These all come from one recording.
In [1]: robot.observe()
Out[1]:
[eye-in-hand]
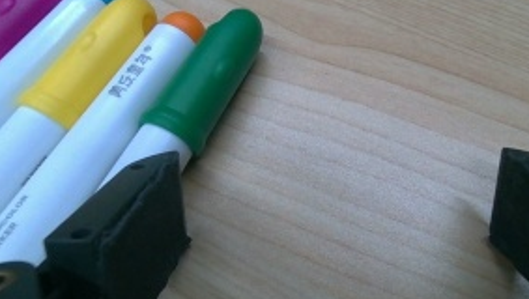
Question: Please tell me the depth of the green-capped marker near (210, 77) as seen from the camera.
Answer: 11.0 centimeters, roughly.

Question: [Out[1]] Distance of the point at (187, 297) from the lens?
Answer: 9.8 centimeters.

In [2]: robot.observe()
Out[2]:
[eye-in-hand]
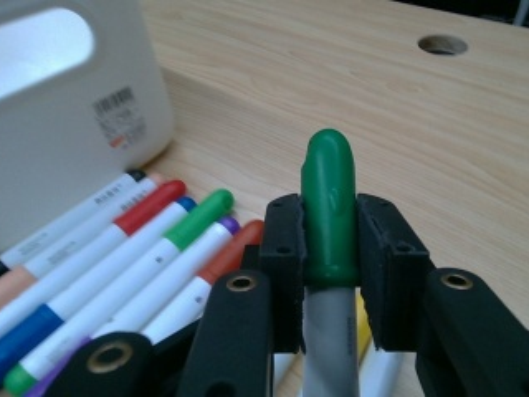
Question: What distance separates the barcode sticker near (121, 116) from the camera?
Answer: The depth is 22.2 centimeters.

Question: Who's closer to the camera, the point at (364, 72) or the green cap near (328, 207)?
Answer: the green cap near (328, 207)

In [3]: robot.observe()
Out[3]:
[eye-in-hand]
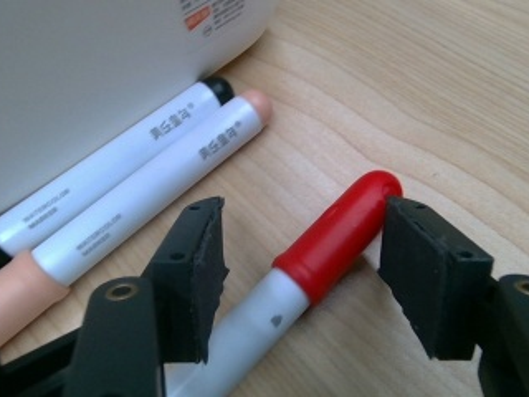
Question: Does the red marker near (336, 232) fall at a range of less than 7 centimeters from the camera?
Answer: No

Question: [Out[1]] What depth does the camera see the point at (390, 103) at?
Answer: Around 11.9 centimeters.

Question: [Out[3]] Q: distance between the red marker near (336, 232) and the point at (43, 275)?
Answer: Straight line: 8.1 centimeters.

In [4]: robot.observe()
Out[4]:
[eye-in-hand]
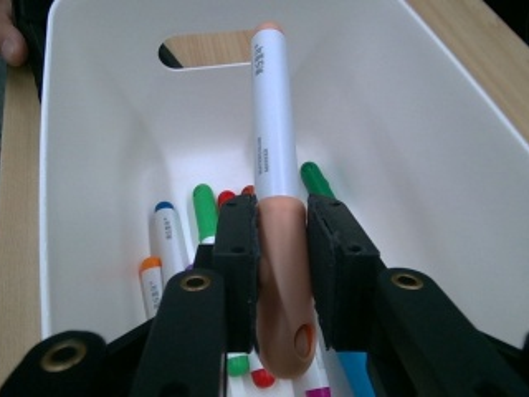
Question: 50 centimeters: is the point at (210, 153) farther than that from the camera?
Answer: No

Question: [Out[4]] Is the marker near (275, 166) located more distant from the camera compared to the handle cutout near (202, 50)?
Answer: No

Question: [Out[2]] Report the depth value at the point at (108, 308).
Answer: That's 17.9 centimeters.

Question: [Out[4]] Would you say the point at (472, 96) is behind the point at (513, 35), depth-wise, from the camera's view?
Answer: No

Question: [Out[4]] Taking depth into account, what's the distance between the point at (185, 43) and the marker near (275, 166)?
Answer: Just about 32.9 centimeters.

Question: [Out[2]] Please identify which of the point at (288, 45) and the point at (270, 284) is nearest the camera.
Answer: That would be the point at (270, 284).

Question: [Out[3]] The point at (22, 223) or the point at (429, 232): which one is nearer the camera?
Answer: I'd say the point at (429, 232).

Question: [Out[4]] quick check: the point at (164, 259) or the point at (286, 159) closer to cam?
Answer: It's the point at (286, 159).

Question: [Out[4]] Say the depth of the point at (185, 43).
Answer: I'd say 38.1 centimeters.

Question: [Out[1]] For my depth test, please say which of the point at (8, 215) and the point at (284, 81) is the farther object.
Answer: The point at (284, 81) lies farther out.

